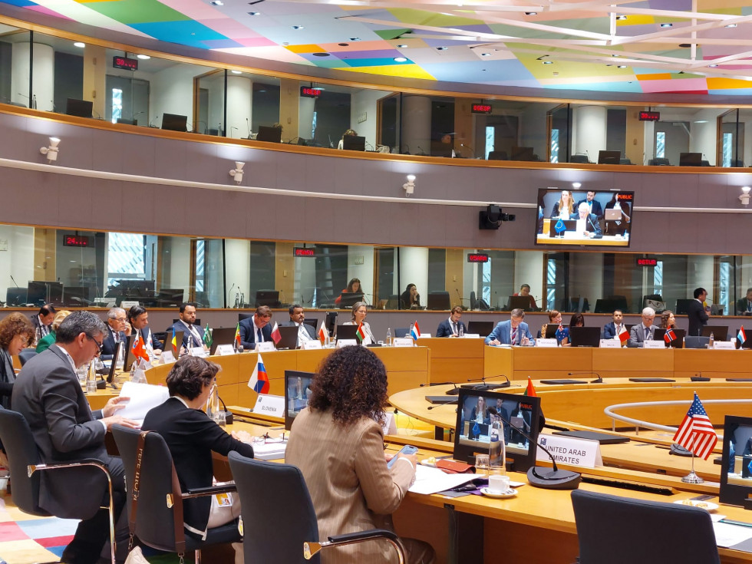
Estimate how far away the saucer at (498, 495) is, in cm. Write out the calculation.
Endpoints: (480, 492), (516, 494)
Real size ≈ 13.5 cm
Apparent size = √((516 − 480)² + (494 − 492)²) = 36 px
Focal length ≈ 750 px
Distance = focal length × real size / apparent size = 750 × 13.5 / 36 = 281.2 cm
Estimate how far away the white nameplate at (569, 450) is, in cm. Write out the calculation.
Endpoints: (537, 450), (602, 458)
Real size ≈ 28.7 cm
Apparent size = √((602 − 537)² + (458 − 450)²) = 65 px
Distance = focal length × real size / apparent size = 750 × 28.7 / 65 = 331.2 cm
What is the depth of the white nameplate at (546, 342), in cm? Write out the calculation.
Endpoints: (534, 344), (558, 344)
Real size ≈ 28.8 cm
Apparent size = 558 − 534 = 24 px
Distance = focal length × real size / apparent size = 750 × 28.8 / 24 = 900.0 cm
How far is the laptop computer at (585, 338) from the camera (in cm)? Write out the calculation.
Endpoints: (570, 336), (600, 337)
Real size ≈ 36.6 cm
Apparent size = √((600 − 570)² + (337 − 336)²) = 30 px
Distance = focal length × real size / apparent size = 750 × 36.6 / 30 = 915.0 cm
